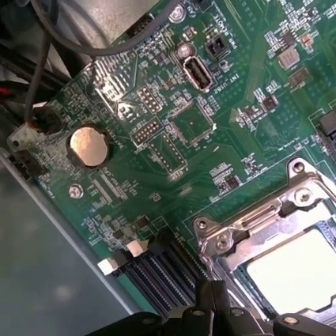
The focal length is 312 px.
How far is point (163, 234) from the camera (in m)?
0.16
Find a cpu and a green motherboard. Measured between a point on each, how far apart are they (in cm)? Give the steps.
Cpu: at (299, 272), depth ≈ 15.8 cm
Green motherboard: at (171, 126), depth ≈ 15.2 cm
Offset across the image ≈ 9.8 cm
Depth offset = 15.8 − 15.2 = 0.6 cm
Total distance = √(offset across the image² + depth offset²) = √(9.8² + 0.6²) = 9.8 cm
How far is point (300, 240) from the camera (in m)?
0.15
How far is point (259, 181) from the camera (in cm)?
15.4
